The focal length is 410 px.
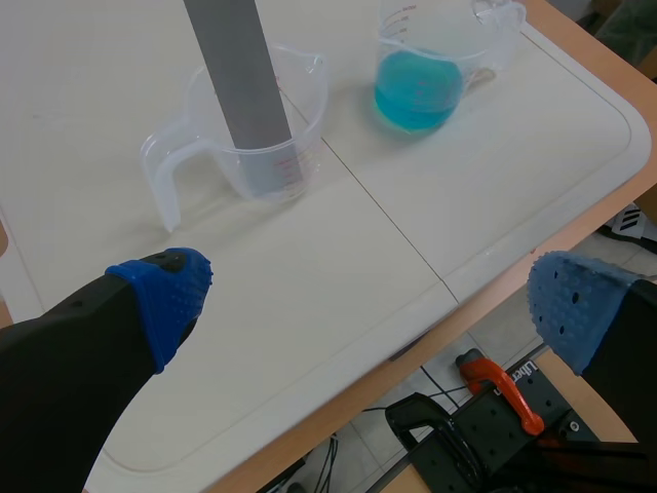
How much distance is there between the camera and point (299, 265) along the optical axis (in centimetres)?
30.2

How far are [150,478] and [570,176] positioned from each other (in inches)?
15.34

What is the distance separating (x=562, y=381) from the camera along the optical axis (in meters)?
0.485

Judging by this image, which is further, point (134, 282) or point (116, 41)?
point (116, 41)

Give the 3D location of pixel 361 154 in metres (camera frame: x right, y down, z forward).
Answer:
(0.026, -0.085, 0.345)

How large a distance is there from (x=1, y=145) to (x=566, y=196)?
47.4 cm

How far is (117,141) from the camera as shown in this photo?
34.1cm

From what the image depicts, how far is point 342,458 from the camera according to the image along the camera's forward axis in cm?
100.9

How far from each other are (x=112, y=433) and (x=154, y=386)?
0.116ft

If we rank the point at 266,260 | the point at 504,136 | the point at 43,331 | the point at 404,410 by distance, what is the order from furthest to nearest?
1. the point at 404,410
2. the point at 504,136
3. the point at 266,260
4. the point at 43,331

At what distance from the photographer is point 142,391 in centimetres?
26.0

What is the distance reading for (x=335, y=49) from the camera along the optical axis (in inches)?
15.60

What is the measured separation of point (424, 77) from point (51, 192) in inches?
12.05

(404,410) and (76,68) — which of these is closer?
(76,68)

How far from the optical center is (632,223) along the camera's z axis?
46.18 inches

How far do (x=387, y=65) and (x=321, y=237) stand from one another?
14.4cm

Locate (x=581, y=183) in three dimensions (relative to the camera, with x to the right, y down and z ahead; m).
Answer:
(0.214, -0.061, 0.343)

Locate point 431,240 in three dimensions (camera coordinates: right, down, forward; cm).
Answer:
(7.8, -1.1, 31.4)

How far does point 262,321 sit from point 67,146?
22.9 cm

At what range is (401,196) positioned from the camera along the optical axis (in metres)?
0.330

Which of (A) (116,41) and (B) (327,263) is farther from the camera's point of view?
(A) (116,41)

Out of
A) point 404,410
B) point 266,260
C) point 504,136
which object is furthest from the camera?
point 404,410

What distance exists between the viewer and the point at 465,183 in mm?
338
